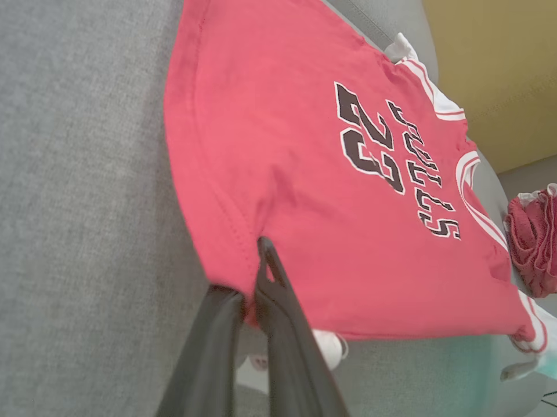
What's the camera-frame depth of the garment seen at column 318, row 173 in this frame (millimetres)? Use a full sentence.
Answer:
The garment seen at column 318, row 173 appears at a camera distance of 191 millimetres.
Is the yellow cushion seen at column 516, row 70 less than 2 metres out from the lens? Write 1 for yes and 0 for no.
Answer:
1
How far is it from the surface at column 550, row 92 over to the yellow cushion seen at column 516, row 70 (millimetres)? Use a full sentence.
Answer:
The distance from the surface at column 550, row 92 to the yellow cushion seen at column 516, row 70 is 82 millimetres.
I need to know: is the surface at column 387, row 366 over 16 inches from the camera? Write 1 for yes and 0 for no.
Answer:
0
